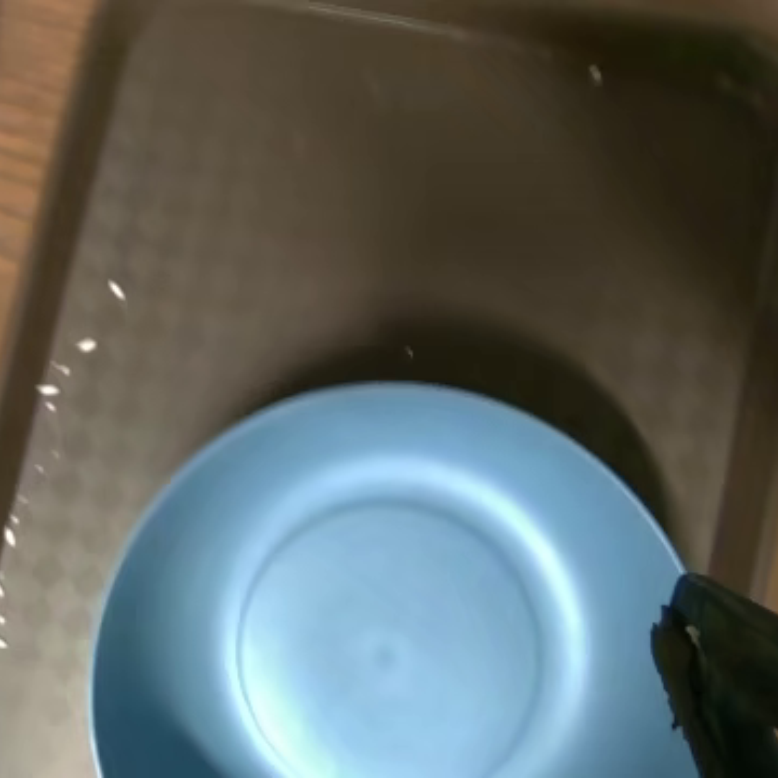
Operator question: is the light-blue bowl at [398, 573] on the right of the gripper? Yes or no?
yes

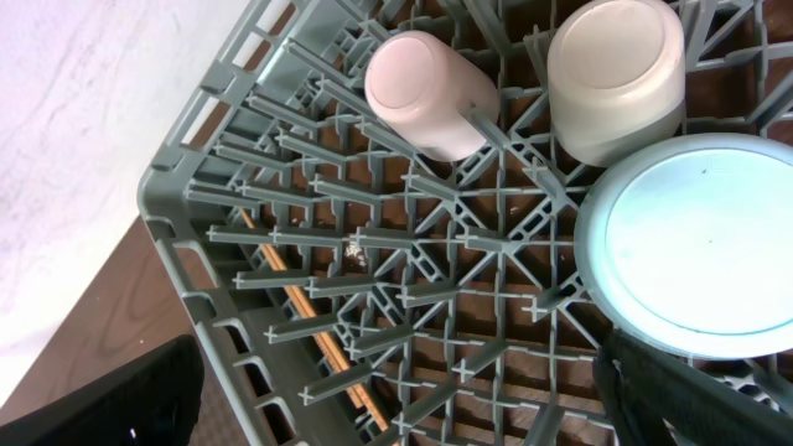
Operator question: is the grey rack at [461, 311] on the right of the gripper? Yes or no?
yes

